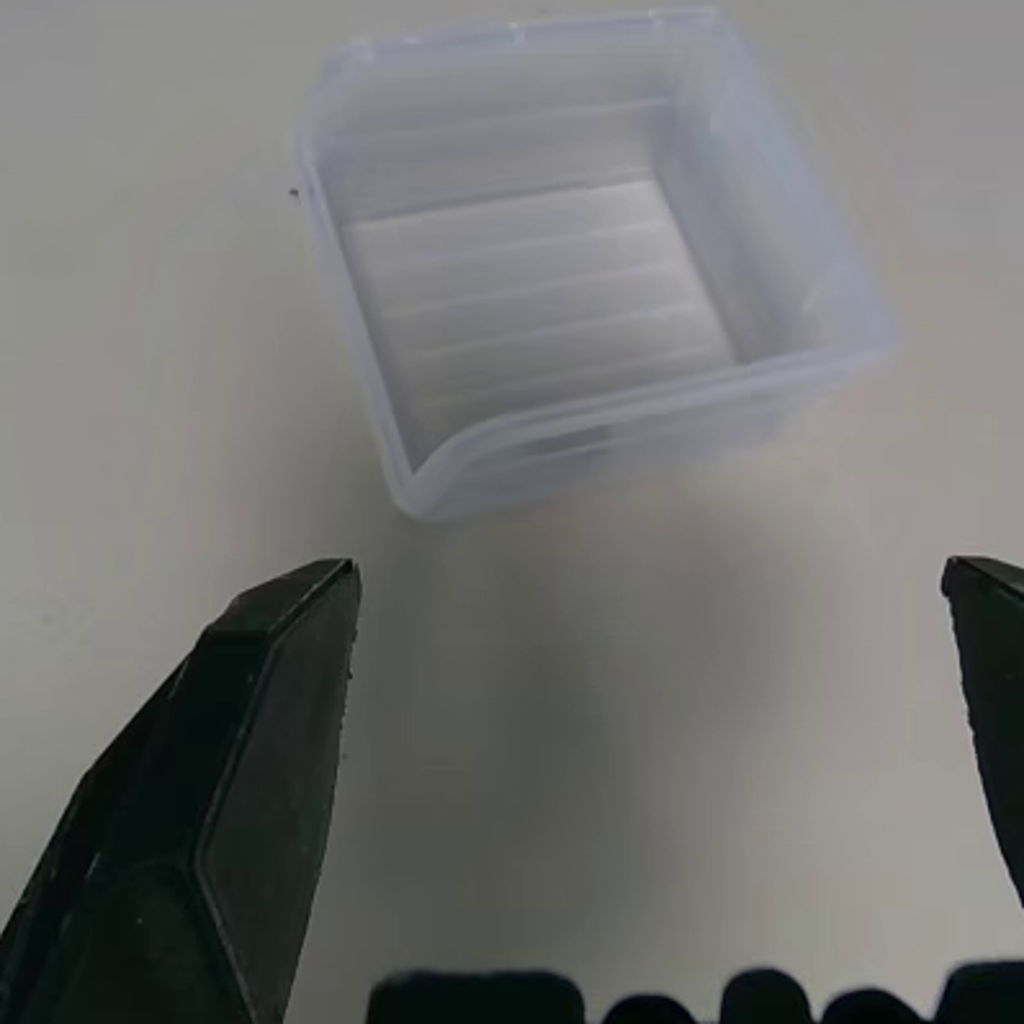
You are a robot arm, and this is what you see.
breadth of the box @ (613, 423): 11.3 cm
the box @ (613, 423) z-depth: 20.1 cm
